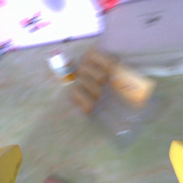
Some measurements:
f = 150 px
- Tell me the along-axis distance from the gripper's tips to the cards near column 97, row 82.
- 24.3 cm
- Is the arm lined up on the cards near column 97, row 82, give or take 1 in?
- no
